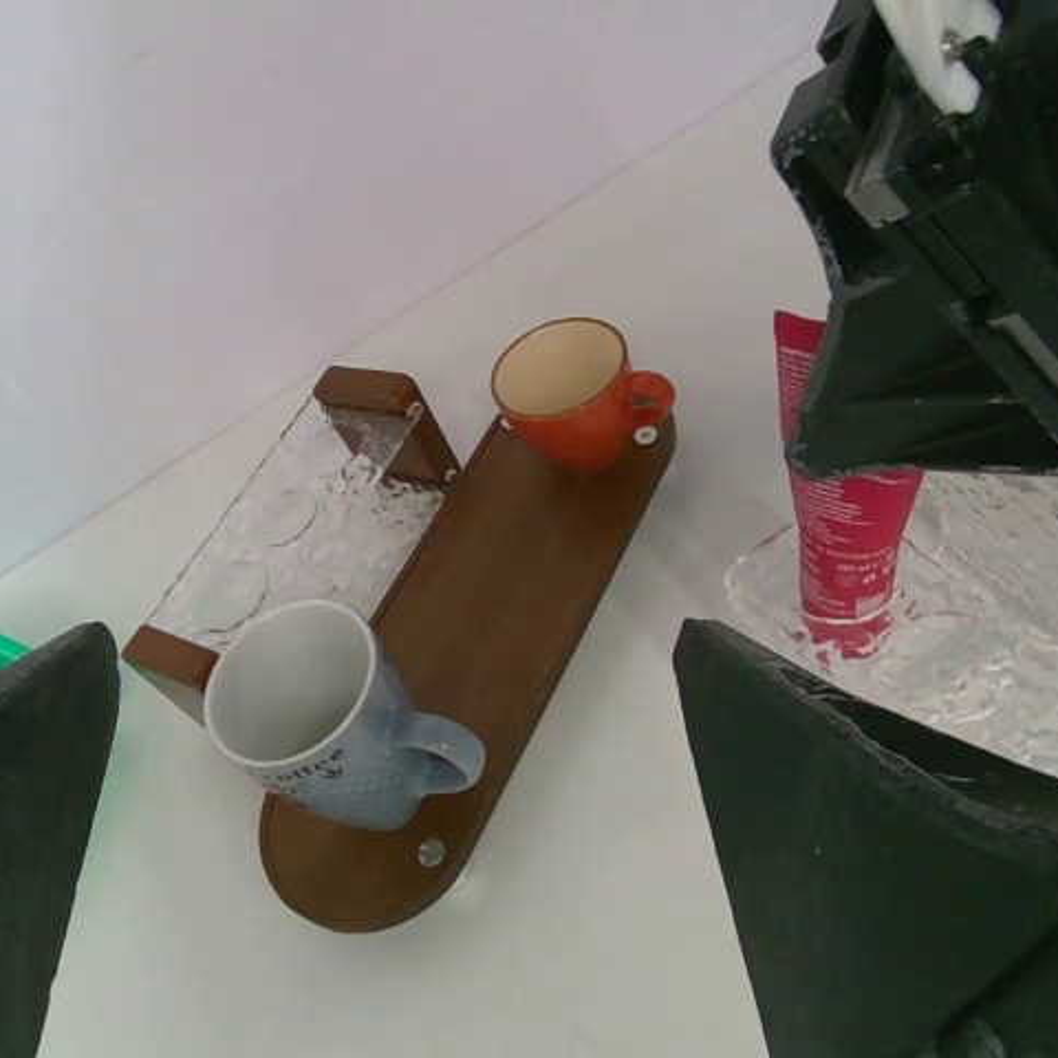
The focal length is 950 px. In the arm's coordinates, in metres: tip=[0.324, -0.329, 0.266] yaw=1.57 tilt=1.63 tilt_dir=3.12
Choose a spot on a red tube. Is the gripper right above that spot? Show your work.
Red tube: at (847, 521)
Spot straight below the gripper: (675, 1052)
Offset right in the image ≈ 0.093 m
Offset up in the image ≈ 0.103 m
Image right, in the arm's axes = (cos(yaw), sin(yaw)) = (cos(1.57), sin(1.57)) = (0.001, 1.000)
Image up, in the arm's axes = (-sin(yaw), cos(yaw)) = (-1.000, 0.001)
Move = offset right · image right + offset up · image up = 0.093 · (0.001, 1.000) + 0.103 · (-1.000, 0.001) = (-0.103, 0.093) m
New position = tip + move = (0.324, -0.329) + (-0.103, 0.093) = (0.221, -0.236) m
Distance to move = √((-0.103)² + 0.093²) = 0.139 m
Lined up (within 0.02 m)? 0.139 ≥ 0.02, so no
